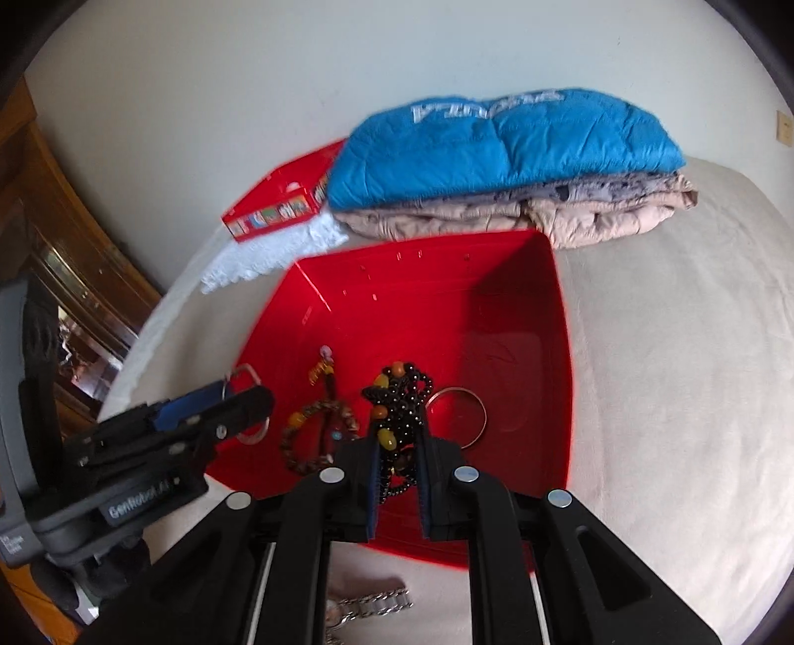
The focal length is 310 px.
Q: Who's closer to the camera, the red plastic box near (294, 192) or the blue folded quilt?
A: I'd say the blue folded quilt.
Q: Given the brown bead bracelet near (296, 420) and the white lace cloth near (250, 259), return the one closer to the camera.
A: The nearer one is the brown bead bracelet.
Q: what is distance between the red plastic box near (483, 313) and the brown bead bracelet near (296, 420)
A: approx 192 millimeters
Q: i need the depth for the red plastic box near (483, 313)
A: It's roughly 265 millimeters from the lens.
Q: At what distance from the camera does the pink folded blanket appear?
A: It's roughly 262 millimeters from the lens.
